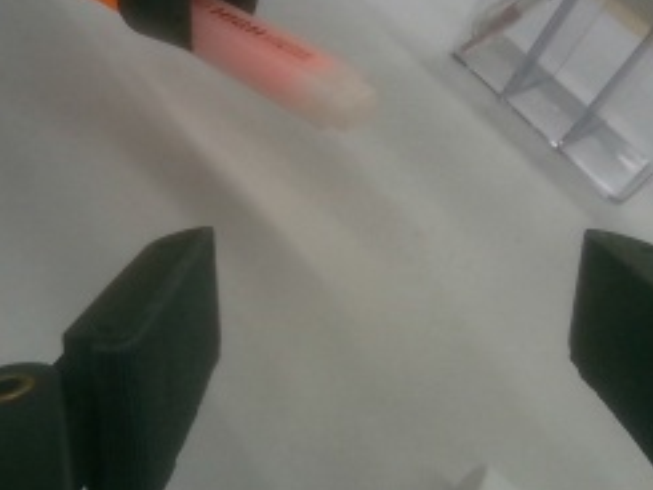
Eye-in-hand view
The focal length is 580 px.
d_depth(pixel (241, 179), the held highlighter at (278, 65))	5.6 cm
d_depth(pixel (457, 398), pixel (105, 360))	13.1 cm
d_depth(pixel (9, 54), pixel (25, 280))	5.1 cm
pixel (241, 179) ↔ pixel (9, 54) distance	10.4 cm
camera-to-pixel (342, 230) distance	22.5 cm
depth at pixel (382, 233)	23.0 cm
